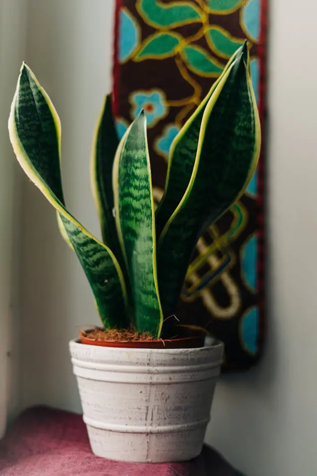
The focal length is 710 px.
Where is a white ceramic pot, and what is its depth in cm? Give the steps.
Location: (145, 400)
Opposite edges: (80, 395), (211, 403)
Size in pixels = sqrt((211 - 80)^2 + (403 - 395)^2) = 131 px
Real size ≈ 12.1 cm
Depth = focal length * real size / size in pixels = 710 * 12.1 / 131 = 65.6 cm
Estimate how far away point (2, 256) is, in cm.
79.4
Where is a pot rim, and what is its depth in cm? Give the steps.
Location: (160, 350)
Opposite edges: (69, 343), (222, 347)
Size in pixels = sqrt((222 - 69)^2 + (347 - 343)^2) = 153 px
Real size ≈ 14.9 cm
Depth = focal length * real size / size in pixels = 710 * 14.9 / 153 = 69.1 cm
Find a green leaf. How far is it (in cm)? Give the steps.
Location: (211, 174)
Opposite edges: (163, 311), (246, 51)
Size in pixels = sqrt((246 - 163)^2 + (311 - 51)^2) = 273 px
Real size ≈ 25.4 cm
Depth = focal length * real size / size in pixels = 710 * 25.4 / 273 = 66.1 cm
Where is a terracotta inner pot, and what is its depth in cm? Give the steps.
Location: (153, 343)
Opposite edges: (81, 342), (204, 338)
Size in pixels = sqrt((204 - 81)^2 + (342 - 338)^2) = 123 px
Real size ≈ 11.6 cm
Depth = focal length * real size / size in pixels = 710 * 11.6 / 123 = 67.0 cm
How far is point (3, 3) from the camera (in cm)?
80.6
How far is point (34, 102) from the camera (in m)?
0.669
